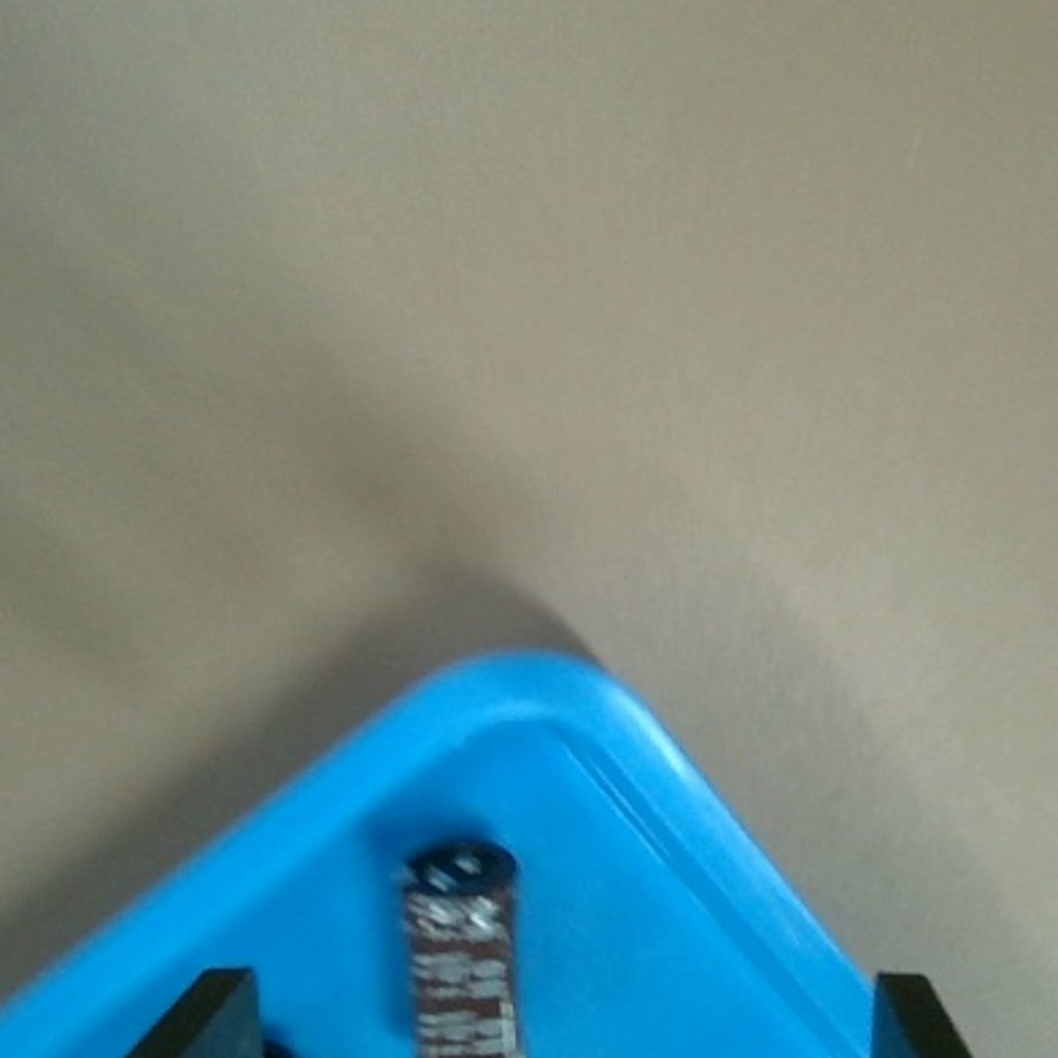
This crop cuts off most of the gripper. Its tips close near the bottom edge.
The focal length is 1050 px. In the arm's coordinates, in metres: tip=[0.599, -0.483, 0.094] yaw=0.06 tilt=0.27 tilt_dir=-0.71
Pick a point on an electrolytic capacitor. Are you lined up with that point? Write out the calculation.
Electrolytic capacitor: at (457, 892)
Spot straight below the gripper: (509, 776)
Offset right in the image ≈ -0.014 m
Offset up in the image ≈ -0.021 m
Image right, in the arm's axes = (cos(yaw), sin(yaw)) = (cos(0.06), sin(0.06)) = (0.998, 0.060)
Image up, in the arm's axes = (-sin(yaw), cos(yaw)) = (-0.060, 0.998)
Move = offset right × image right + offset up × image up = -0.014 × (0.998, 0.060) + (-0.021) × (-0.060, 0.998) = (-0.013, -0.022) m
Goal = tip + move = (0.599, -0.483) + (-0.013, -0.022) = (0.586, -0.505) m
Length of the move = √((-0.013)² + (-0.022)²) = 0.026 m
Lined up (within 0.02 m)? 0.026 ≥ 0.02, so no
